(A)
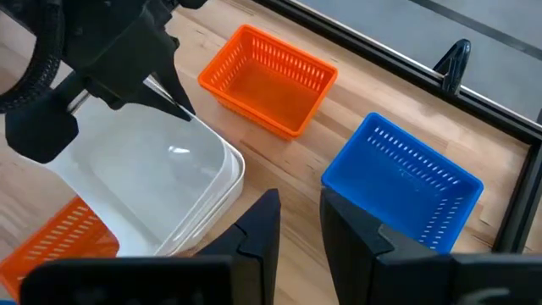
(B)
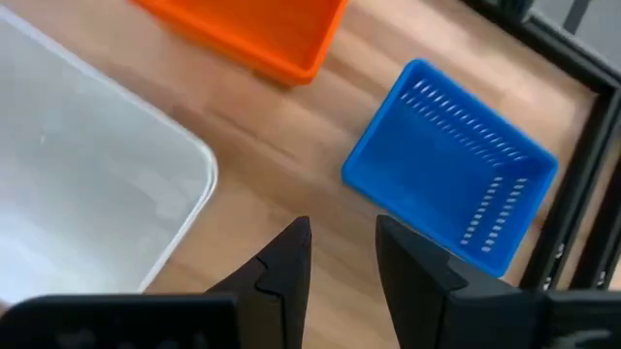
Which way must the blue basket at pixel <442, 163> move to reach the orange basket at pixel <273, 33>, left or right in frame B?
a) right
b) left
b)
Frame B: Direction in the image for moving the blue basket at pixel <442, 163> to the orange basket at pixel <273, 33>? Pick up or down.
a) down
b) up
b)
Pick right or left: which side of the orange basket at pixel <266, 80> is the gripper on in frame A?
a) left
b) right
b)
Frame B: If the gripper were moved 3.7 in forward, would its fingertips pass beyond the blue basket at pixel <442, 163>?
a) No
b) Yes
a)
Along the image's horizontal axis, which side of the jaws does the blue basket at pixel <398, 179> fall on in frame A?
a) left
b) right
b)
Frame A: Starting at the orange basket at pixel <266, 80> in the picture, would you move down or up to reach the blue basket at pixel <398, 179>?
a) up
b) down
b)
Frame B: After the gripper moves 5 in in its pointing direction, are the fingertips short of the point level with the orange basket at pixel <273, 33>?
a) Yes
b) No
a)
